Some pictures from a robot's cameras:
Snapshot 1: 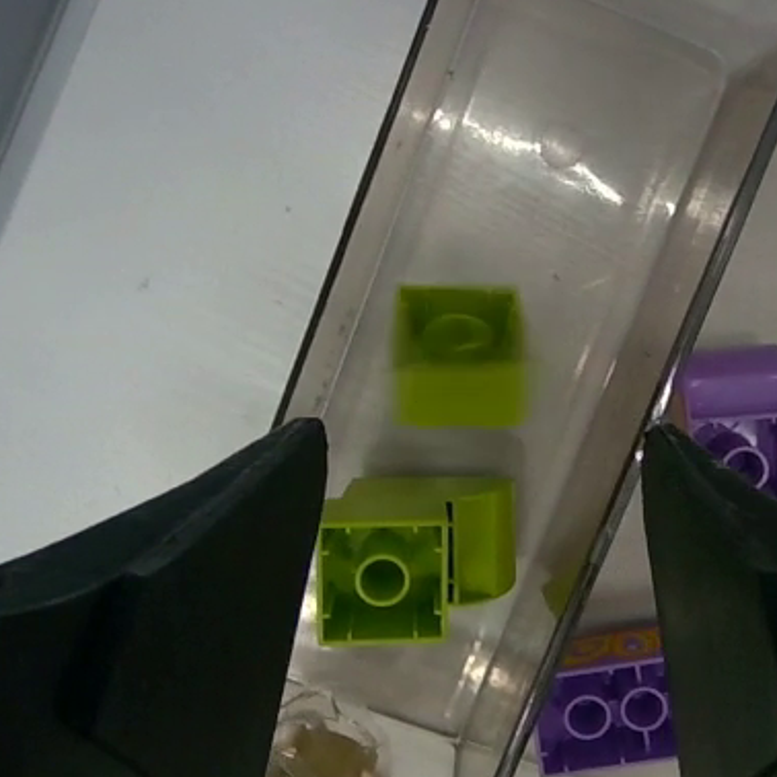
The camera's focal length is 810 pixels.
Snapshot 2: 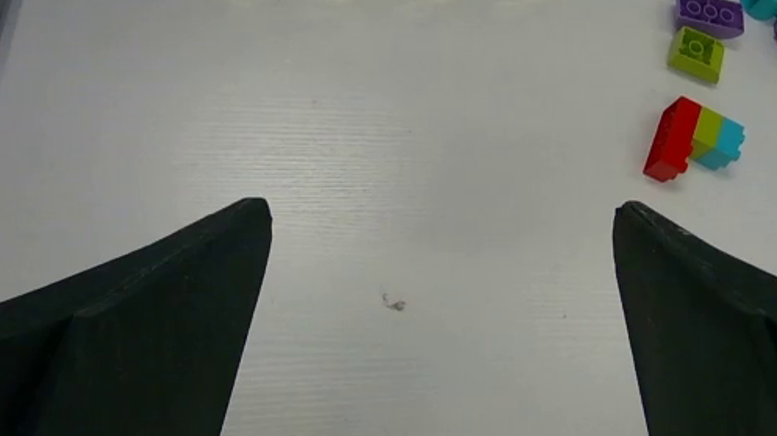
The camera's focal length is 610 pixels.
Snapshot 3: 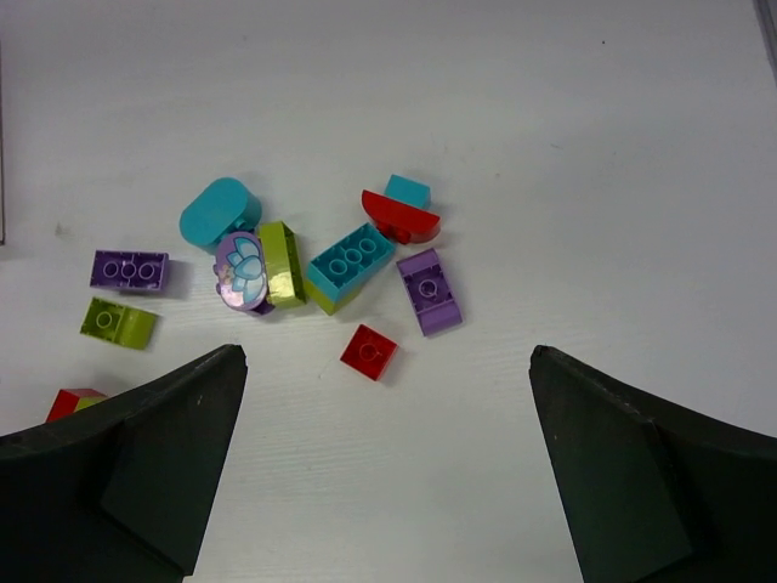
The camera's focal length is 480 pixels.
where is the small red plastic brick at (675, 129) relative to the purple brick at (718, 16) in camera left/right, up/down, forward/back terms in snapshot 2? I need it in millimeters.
Left by 60 millimetres, then down by 101 millimetres, then back by 62 millimetres.
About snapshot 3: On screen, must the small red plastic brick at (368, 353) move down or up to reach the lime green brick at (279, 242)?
Up.
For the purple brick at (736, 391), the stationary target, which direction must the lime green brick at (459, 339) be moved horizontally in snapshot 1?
Right.
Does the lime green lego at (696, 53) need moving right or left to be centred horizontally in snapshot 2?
Left.
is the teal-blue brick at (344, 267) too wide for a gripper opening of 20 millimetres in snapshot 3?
Yes.
